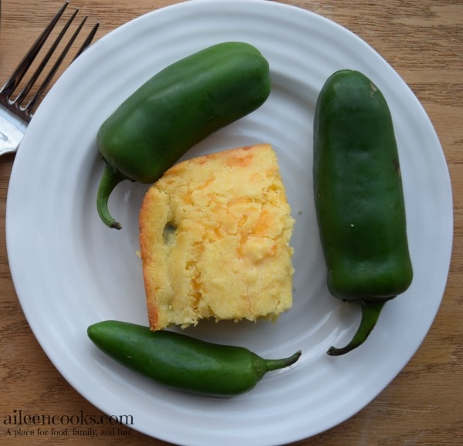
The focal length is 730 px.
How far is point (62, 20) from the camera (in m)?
0.298
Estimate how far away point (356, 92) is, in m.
0.263
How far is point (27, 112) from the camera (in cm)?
29.3
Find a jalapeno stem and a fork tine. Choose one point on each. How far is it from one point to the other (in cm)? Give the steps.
Jalapeno stem: at (105, 194), depth: about 27.6 cm
Fork tine: at (59, 62), depth: about 29.1 cm
Offset in the image plane: about 5.8 cm
Depth offset = 29.1 - 27.6 = 1.5 cm
Straight-line distance = sqrt(offset in the image plane^2 + depth offset^2) = sqrt(5.8^2 + 1.5^2) = 6.0 cm
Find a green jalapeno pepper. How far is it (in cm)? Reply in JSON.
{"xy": [359, 197], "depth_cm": 26.4}
